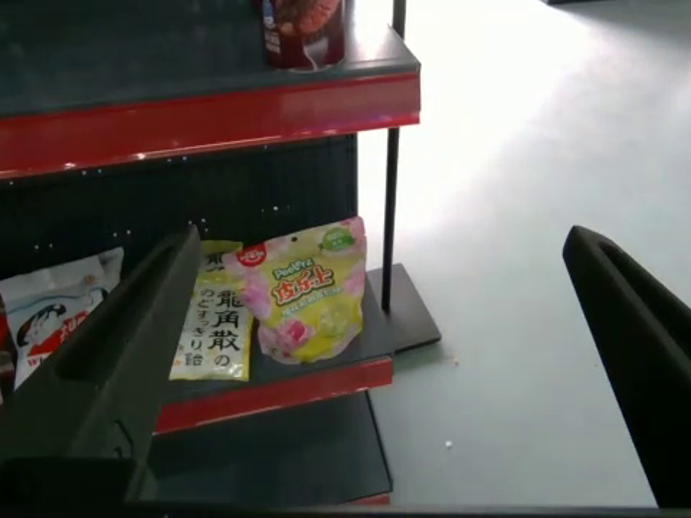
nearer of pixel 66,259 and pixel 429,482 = Pixel 66,259
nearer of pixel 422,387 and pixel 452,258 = Pixel 422,387
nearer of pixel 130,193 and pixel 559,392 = Pixel 130,193
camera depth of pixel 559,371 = 1.3 m
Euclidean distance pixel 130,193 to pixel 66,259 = 0.2 m
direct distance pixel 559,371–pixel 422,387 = 0.4 m
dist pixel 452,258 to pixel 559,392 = 0.5 m
